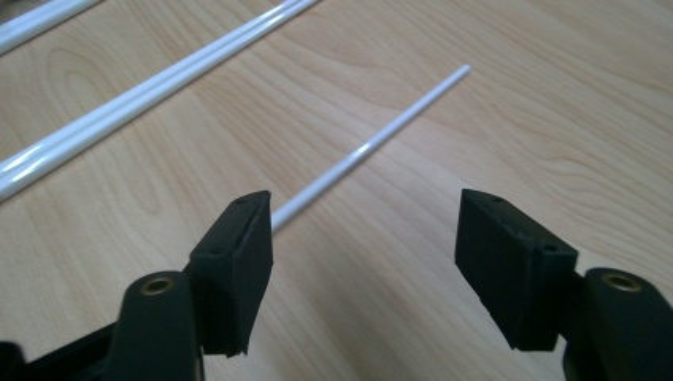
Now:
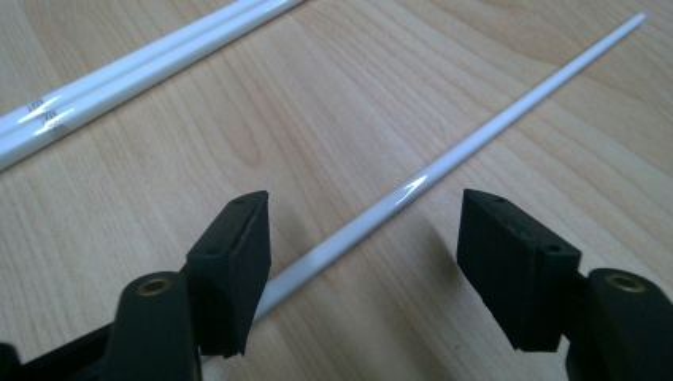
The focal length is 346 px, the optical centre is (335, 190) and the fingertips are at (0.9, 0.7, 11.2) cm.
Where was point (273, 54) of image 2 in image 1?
[174, 122]
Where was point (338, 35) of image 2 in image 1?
[227, 101]
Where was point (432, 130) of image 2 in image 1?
[297, 173]
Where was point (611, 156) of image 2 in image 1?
[440, 181]
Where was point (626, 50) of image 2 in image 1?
[457, 93]
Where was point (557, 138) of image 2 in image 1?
[398, 171]
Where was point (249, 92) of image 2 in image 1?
[153, 155]
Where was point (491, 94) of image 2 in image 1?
[347, 139]
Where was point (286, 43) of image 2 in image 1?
[185, 112]
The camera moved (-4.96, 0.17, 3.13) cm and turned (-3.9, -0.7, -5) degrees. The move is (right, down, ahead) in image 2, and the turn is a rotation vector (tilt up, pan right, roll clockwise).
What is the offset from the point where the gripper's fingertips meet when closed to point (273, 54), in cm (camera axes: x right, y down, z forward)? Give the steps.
Match in image 1: (174, 122)
Lens distortion: small
Corrected for the turn = (174, 122) rotated by (3.9, 0.7, 5) degrees = (184, 84)
Shift in x = 184 − 273 = -89 px
Pixels from centre = 184 − 335 = -151 px
Depth = (focal length × move right − pixels from centre × move ahead) ÷ shift = (346 × (-4.96) − (-151) × 3.13) ÷ (-89) = (-1716.16 − (-472.63)) ÷ (-89) = -1243.53 ÷ (-89) = 14.0 cm
Right of the camera = (x − centre x) × depth ÷ focal length = (273 − 335) × 14.0 ÷ 346 = -2.5 cm
Down from the camera = (y − centre y) × depth ÷ focal length = (54 − 190) × 14.0 ÷ 346 = -5.5 cm
Offset = (right, down, depth) − fingertips = (-2.5, -5.5, 14.0) − (0.9, 0.7, 11.2) = (-3.4, -6.2, 2.8) cm
If I closed now, would that point be between the fingertips? no
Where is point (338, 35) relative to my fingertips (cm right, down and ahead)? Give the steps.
Match in image 1: (227, 101)
Lens distortion: small
Corrected for the turn = (227, 101) rotated by (3.9, 0.7, 5) degrees = (239, 67)
Shift in x = 239 − 338 = -99 px
Pixels from centre = 239 − 335 = -96 px
Depth = (focal length × move right − pixels from centre × move ahead) ÷ shift = (346 × (-4.96) − (-96) × 3.13) ÷ (-99) = (-1716.16 − (-300.48)) ÷ (-99) = -1415.68 ÷ (-99) = 14.3 cm
Right of the camera = (x − centre x) × depth ÷ focal length = (338 − 335) × 14.3 ÷ 346 = 0.1 cm
Down from the camera = (y − centre y) × depth ÷ focal length = (35 − 190) × 14.3 ÷ 346 = -6.4 cm
Offset = (right, down, depth) − fingertips = (0.1, -6.4, 14.3) − (0.9, 0.7, 11.2) = (-0.8, -7.1, 3.1) cm
If I closed now, would that point be between the fingertips? no
